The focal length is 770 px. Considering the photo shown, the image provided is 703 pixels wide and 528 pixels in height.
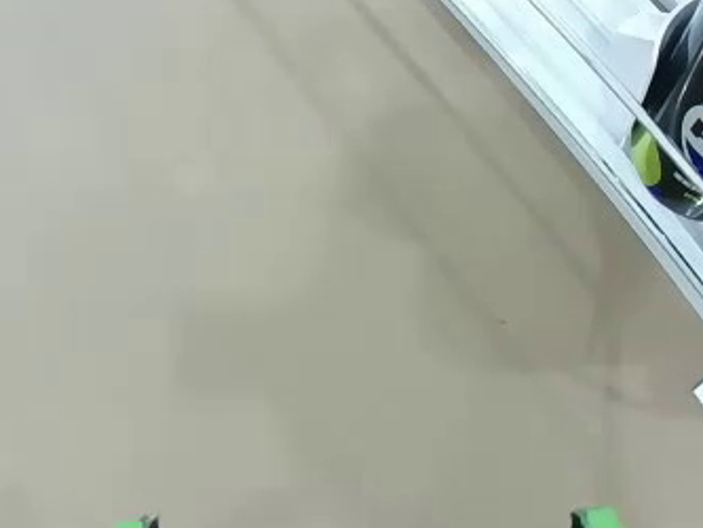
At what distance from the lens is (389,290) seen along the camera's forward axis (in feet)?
0.880

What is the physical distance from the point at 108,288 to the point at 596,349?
0.183 meters

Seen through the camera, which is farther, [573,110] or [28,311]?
[28,311]

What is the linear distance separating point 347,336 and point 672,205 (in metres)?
0.123

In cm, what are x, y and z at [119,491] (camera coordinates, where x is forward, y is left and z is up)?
(26.6, 8.7, -8.4)

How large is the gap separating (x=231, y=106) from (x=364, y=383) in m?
0.119

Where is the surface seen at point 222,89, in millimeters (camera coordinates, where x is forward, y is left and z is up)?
(294, 51, 69)

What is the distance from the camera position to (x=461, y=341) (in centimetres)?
26.1

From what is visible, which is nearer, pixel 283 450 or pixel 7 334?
pixel 283 450

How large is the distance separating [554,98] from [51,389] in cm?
22.0

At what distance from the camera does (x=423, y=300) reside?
26.6cm

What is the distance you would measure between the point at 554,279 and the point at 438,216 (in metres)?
0.047

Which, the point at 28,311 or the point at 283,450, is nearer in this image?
the point at 283,450

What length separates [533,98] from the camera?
273 mm

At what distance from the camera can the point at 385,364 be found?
0.863 ft

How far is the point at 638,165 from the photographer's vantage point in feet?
0.816

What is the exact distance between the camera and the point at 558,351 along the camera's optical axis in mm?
256

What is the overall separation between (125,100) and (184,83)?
2.6 cm

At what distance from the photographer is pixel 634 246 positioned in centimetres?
26.0

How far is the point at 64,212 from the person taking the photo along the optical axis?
0.293m

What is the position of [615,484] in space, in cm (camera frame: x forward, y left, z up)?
(24.3, -9.1, -7.6)
